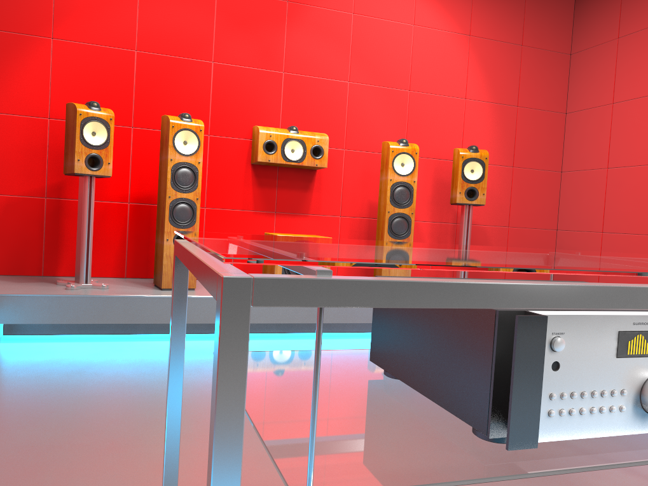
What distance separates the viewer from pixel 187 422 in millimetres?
1935

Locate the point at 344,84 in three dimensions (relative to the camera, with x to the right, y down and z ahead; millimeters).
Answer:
(150, -1174, 4171)

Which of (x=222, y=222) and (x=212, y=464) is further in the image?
(x=222, y=222)

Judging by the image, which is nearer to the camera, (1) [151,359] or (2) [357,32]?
(1) [151,359]

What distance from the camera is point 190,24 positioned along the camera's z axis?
380cm

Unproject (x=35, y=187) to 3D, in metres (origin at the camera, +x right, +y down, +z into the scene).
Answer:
(-1.82, -0.35, 3.56)

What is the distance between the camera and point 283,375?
0.87 meters

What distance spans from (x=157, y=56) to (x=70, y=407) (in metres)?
2.52

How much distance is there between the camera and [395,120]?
170 inches

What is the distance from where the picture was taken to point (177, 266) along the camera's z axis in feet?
3.12

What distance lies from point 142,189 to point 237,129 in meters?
0.77

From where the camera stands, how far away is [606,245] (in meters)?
4.36

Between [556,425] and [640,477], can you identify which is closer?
[556,425]

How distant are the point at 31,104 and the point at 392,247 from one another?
342 cm

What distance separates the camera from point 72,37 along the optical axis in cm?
357

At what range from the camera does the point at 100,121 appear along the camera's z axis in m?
3.15

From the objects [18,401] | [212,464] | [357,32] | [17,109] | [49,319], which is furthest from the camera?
[357,32]

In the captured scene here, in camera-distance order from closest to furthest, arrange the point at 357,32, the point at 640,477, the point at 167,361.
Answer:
the point at 640,477, the point at 167,361, the point at 357,32

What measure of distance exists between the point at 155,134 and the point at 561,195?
336 centimetres

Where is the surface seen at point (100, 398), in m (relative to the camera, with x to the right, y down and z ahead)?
(-0.84, 0.59, 2.12)

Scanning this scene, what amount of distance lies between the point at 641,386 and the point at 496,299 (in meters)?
0.27

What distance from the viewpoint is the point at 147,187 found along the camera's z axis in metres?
3.77

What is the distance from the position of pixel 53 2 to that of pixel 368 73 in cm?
216
